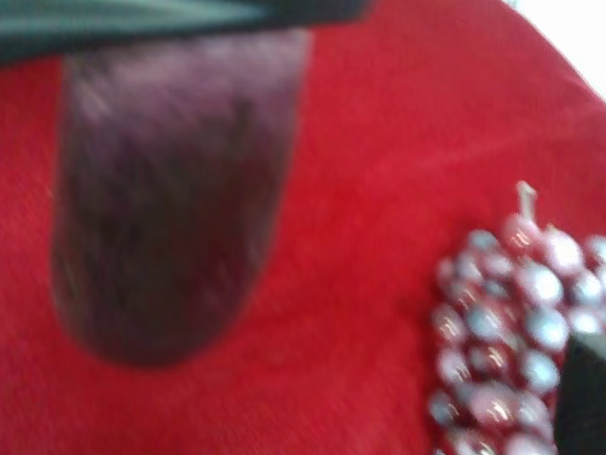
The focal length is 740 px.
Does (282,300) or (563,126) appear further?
(563,126)

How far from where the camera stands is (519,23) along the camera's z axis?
0.502m

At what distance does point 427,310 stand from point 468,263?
0.040m

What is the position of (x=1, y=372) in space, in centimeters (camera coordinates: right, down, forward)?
(-14.5, 7.0, 35.7)

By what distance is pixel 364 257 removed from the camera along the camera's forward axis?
0.399 metres

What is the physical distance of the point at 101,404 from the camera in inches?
13.78

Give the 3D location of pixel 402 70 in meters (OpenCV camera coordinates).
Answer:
(0.063, -0.099, 0.474)

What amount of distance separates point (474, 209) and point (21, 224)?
24.9 centimetres

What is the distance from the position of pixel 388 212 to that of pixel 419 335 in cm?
7.6

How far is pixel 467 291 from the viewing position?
34.9 centimetres

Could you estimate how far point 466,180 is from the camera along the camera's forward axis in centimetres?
42.9

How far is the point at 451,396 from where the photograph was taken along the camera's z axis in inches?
13.56

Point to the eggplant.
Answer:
(171,202)

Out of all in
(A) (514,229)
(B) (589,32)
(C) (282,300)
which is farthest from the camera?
(B) (589,32)

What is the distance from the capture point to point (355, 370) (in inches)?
14.33

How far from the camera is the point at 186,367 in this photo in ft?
1.189

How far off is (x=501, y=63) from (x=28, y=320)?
1.061 ft

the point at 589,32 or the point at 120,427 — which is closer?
the point at 120,427
